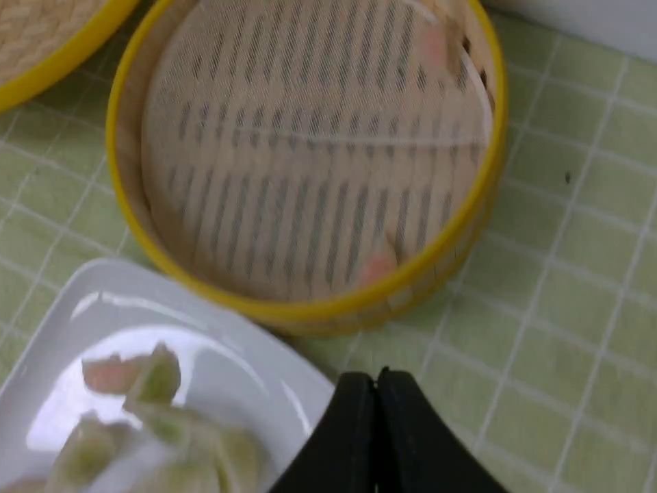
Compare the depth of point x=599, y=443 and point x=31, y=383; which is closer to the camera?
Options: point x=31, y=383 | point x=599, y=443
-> point x=599, y=443
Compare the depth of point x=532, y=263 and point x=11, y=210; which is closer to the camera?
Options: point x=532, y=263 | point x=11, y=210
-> point x=532, y=263
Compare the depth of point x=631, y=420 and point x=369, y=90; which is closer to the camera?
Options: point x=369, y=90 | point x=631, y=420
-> point x=631, y=420
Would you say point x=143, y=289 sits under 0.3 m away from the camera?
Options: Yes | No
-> No
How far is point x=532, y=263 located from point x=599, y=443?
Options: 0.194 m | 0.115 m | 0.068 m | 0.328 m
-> 0.115 m
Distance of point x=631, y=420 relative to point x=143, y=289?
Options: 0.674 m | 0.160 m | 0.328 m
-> 0.328 m
